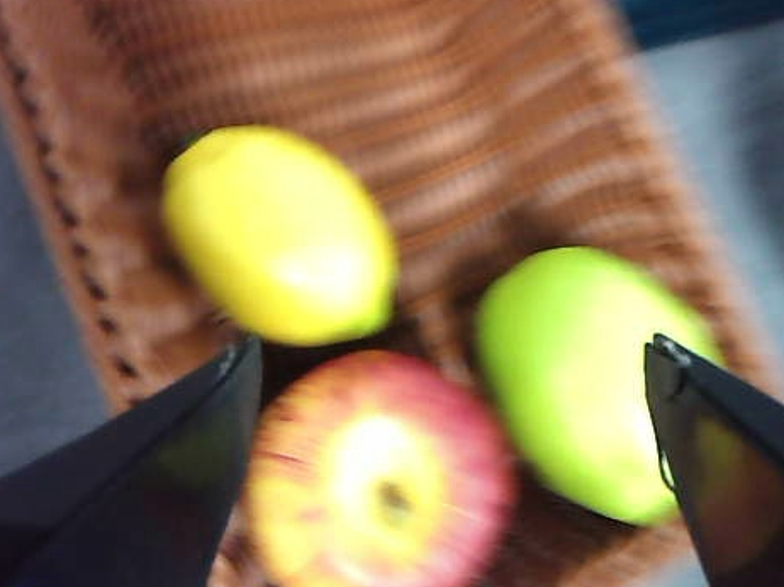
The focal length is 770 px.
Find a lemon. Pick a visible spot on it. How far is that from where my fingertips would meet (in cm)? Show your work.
Where the fingertips would meet: at (461, 391), depth ≈ 12.3 cm
Lemon: at (279, 234), depth ≈ 22.9 cm
Ahead = object depth - fingertip depth = 22.9 - 12.3 = 10.6 cm
Right of the fingertips ≈ -5.4 cm
Down from the fingertips ≈ -2.1 cm
Distance = sqrt(ahead^2 + right^2 + down^2) = sqrt(10.6^2 + (-5.4)^2 + (-2.1)^2) = 12.1 cm
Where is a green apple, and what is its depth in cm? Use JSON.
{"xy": [577, 374], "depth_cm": 23.1}
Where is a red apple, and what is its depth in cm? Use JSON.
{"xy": [380, 479], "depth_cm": 20.7}
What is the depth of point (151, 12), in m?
0.288
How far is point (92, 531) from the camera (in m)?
0.081
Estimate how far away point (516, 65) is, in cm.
30.7
